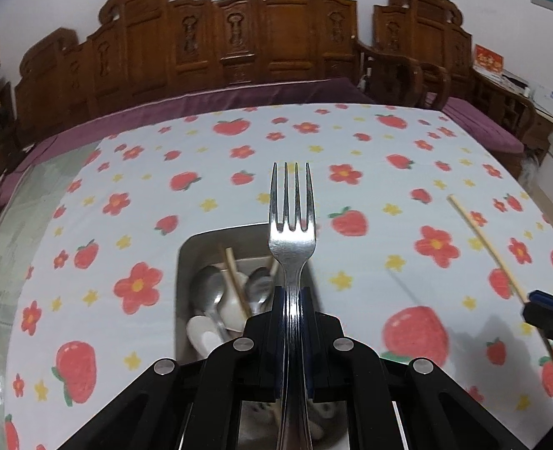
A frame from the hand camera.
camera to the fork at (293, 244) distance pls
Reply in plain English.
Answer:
14.3 centimeters, roughly.
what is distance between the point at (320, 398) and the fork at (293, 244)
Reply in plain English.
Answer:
About 8.9 centimeters, straight-line.
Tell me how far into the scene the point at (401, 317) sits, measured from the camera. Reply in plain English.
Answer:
That's 23.5 centimeters.
